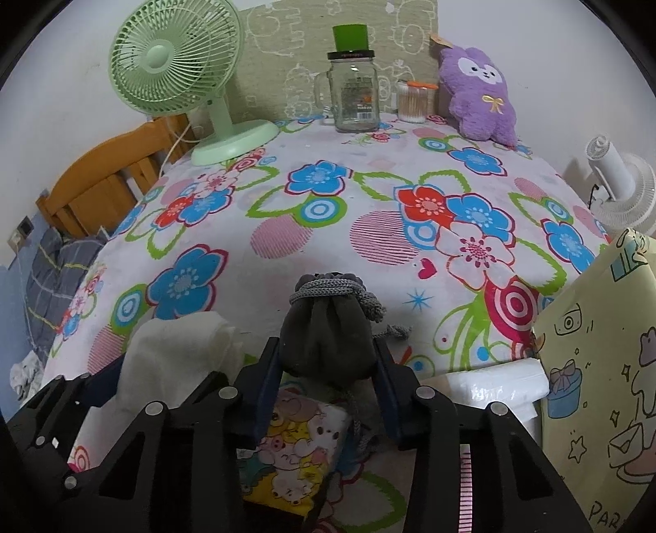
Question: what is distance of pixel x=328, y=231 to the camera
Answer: 0.205 m

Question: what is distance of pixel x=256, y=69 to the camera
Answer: 0.364 m

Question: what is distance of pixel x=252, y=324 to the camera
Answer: 0.160 m

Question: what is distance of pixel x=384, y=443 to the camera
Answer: 0.105 m

